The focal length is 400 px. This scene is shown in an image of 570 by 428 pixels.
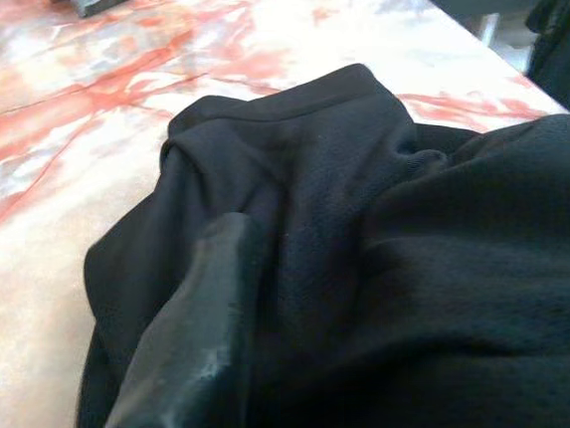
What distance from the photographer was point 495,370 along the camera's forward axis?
0.210 ft

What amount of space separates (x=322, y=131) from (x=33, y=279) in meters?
0.133

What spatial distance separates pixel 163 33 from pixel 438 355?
33.5cm

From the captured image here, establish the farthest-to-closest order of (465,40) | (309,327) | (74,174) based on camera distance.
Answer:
1. (465,40)
2. (74,174)
3. (309,327)

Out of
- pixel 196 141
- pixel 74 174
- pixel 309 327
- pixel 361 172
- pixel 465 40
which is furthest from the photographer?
pixel 465 40

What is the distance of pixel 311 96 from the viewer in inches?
6.81

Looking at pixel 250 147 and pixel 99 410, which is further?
pixel 250 147

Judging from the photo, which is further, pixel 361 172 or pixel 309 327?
pixel 361 172

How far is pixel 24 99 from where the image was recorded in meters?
0.273

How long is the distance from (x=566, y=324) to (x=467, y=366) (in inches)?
0.83

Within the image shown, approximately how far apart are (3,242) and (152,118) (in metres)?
0.105

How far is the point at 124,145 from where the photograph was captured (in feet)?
0.732

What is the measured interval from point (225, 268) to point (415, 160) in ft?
0.263

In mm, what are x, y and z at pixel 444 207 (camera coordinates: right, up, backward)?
(38, 1, -96)

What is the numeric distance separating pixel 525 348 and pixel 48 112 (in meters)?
0.285

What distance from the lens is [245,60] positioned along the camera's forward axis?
0.283 metres

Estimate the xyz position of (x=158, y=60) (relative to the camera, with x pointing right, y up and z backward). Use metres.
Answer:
(-0.093, 0.113, -0.294)

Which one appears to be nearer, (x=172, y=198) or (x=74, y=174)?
(x=172, y=198)

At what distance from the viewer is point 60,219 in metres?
0.187

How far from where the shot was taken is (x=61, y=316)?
0.491 ft

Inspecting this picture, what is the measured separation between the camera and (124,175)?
205 millimetres

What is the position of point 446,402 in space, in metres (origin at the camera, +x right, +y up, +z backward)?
(0.027, -0.031, -0.065)

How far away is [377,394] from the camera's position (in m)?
0.077
